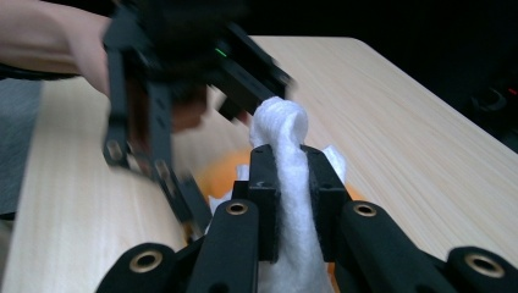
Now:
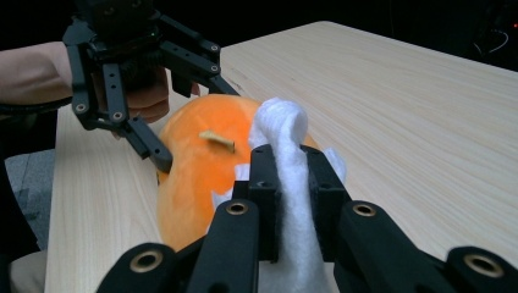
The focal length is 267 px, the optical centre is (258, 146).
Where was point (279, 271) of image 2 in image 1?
moved
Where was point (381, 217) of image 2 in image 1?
on the gripper
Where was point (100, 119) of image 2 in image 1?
moved
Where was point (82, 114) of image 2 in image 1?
moved
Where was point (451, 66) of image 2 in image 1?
[474, 138]
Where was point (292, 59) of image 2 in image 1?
[321, 76]
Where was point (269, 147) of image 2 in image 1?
moved
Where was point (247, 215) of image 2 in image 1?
on the gripper
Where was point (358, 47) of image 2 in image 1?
[388, 83]
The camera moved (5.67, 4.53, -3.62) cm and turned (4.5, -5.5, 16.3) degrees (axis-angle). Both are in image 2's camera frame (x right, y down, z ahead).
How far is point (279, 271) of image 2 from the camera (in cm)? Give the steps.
Same point in image 1: it moved, so can't triangulate
Depth by eye ≈ 7.7 cm
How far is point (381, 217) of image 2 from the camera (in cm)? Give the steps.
Same point in image 1: it moves with the camera, so can't triangulate
Depth by eye ≈ 6.3 cm
